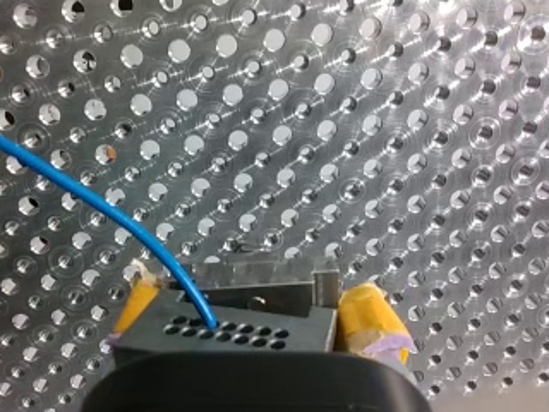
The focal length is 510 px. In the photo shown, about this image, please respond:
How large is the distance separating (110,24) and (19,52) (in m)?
0.041

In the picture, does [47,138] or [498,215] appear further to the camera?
[498,215]

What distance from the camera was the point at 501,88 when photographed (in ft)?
0.783

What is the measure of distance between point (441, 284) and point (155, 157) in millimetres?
158

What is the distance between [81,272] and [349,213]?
0.136m

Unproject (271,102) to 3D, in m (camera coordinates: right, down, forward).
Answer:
(-0.001, -0.046, 0.233)

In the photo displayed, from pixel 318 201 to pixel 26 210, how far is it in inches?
5.53

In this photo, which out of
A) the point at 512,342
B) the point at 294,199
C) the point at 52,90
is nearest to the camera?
the point at 52,90

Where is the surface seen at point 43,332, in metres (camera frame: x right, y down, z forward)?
(-0.121, 0.066, 0.266)

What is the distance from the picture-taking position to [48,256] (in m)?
0.250

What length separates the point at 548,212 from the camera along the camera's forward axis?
26.1 centimetres

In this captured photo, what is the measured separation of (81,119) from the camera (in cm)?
22.9

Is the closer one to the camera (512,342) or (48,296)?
(48,296)

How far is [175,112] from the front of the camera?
0.757ft

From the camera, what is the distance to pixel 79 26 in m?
0.216

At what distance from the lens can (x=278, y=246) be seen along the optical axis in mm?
256

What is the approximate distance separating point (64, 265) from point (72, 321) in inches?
1.28

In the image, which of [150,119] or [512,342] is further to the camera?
[512,342]

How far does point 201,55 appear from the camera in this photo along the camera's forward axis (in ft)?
0.733

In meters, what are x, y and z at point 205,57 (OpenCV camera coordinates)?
(-0.030, -0.064, 0.224)

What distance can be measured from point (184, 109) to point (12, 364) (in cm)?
16.8

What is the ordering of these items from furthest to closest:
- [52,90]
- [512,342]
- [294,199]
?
1. [512,342]
2. [294,199]
3. [52,90]

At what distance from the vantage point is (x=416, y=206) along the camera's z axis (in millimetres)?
255
